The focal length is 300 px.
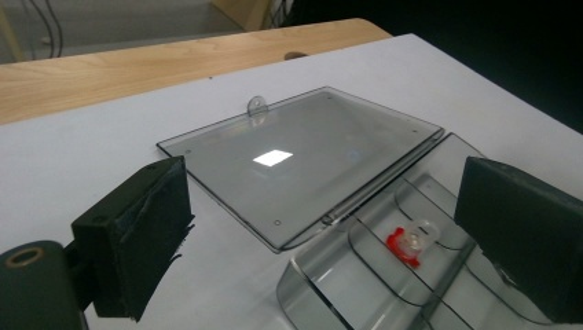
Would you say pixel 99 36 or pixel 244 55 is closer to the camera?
pixel 244 55

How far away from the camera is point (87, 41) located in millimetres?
1417

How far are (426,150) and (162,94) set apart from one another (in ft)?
0.695

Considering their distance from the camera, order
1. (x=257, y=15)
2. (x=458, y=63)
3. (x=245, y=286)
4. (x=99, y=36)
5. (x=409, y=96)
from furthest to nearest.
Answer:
(x=257, y=15) > (x=99, y=36) > (x=458, y=63) > (x=409, y=96) > (x=245, y=286)

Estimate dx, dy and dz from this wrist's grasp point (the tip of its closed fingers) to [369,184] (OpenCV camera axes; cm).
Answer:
(3.5, 1.0, 6.2)

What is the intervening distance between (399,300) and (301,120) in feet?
0.533

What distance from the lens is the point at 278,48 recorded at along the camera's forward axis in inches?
15.66

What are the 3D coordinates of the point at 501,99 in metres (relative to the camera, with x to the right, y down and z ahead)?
(0.294, -0.092, 0.415)

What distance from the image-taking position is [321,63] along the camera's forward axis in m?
0.353

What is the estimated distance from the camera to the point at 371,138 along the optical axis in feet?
0.911

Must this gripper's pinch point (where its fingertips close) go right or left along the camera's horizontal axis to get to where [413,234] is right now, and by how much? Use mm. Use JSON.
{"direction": "right", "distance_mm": 73}

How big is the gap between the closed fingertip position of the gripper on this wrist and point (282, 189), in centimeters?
10.3

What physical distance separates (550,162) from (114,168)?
42.7cm

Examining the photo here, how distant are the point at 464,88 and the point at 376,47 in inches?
5.26

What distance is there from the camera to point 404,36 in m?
0.487

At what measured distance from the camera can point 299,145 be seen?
0.248 m

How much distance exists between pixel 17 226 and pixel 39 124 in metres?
0.078

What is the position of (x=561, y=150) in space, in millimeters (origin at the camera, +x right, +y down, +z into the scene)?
(325, -18, 357)

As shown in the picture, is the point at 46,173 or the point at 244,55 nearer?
the point at 46,173

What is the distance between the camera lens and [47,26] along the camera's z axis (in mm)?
1387

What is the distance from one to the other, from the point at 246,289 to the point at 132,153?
0.389 ft

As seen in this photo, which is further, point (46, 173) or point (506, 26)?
point (506, 26)

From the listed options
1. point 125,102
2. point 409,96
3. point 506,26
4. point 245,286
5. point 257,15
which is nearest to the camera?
point 245,286

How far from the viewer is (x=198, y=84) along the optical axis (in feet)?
0.880

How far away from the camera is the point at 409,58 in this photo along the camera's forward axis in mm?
430

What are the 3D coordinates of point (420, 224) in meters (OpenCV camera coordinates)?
(0.094, 0.043, 0.217)

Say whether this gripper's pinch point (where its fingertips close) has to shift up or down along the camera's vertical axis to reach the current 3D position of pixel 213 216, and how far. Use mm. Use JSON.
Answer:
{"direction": "down", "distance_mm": 30}
